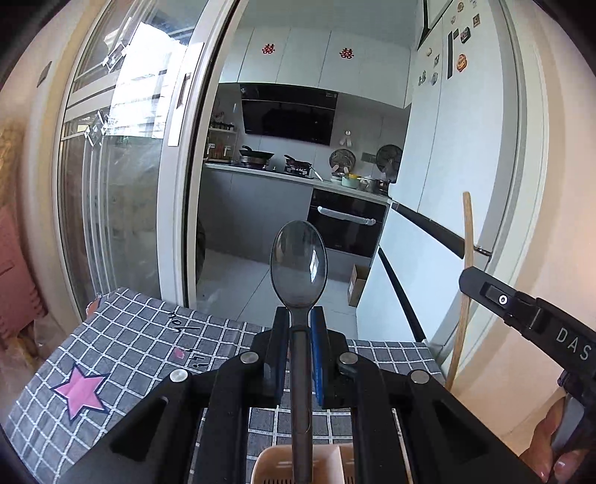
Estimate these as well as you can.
Q1. Find the difference in distance from the camera, the counter seen at x=330, y=185 versus the chopstick seen at x=469, y=231. I need it in inches. No need to be exact. Return JSON.
A1. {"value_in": 62}

Q2. is the dark metal spoon seen at x=299, y=257 more distant from the lens than the white fridge seen at x=447, y=167
Return JSON.
A2. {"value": false}

Q3. Give the 3D distance separating the counter seen at x=330, y=185 and the white fridge seen at x=447, y=167. I need it in inches. No need to be exact. Return JSON.
A3. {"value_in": 46}

Q4. Which one's further back, the spot at x=216, y=163 or the grey checked cloth seen at x=141, y=346? Return JSON.
A4. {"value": "spot at x=216, y=163"}

